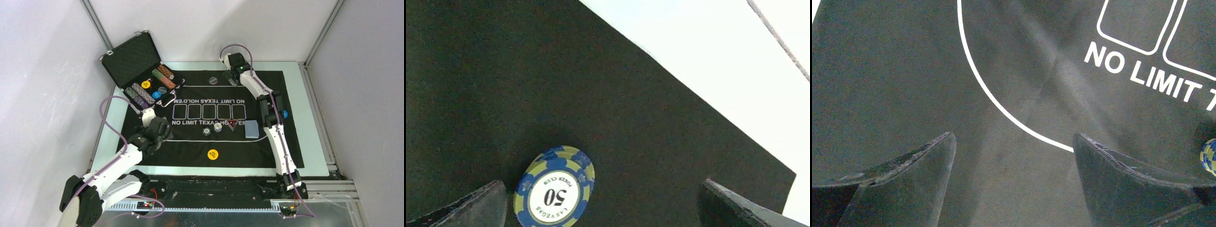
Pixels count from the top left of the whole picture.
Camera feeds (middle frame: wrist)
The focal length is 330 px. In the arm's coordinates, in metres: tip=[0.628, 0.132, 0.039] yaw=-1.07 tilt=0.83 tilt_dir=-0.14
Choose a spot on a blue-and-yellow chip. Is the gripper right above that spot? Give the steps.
Blue-and-yellow chip: at (554, 192)
Spot straight below the gripper: (577, 173)
Error right in the image ≈ -0.013 m
Error up in the image ≈ -0.008 m
Image right, in the arm's axes = (cos(yaw), sin(yaw)) = (cos(-1.07), sin(-1.07)) = (0.480, -0.877)
Image up, in the arm's axes = (-sin(yaw), cos(yaw)) = (0.877, 0.480)
Move = error right · image right + error up · image up = -0.013 · (0.480, -0.877) + (-0.008) · (0.877, 0.480) = (-0.013, 0.008) m
New position = tip + move = (0.628, 0.132) + (-0.013, 0.008) = (0.615, 0.140) m
Length of the move = √((-0.013)² + 0.008²) = 0.015 m
Lined up (within 0.02 m)? 0.015 < 0.02, so yes
